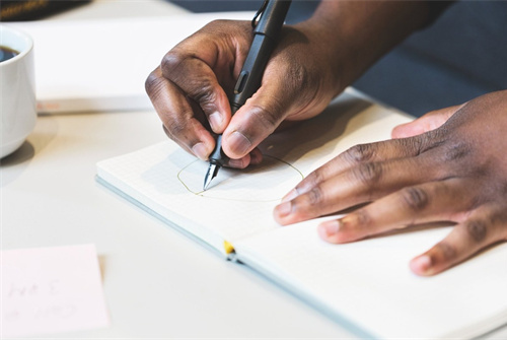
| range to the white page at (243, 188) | 62 cm |
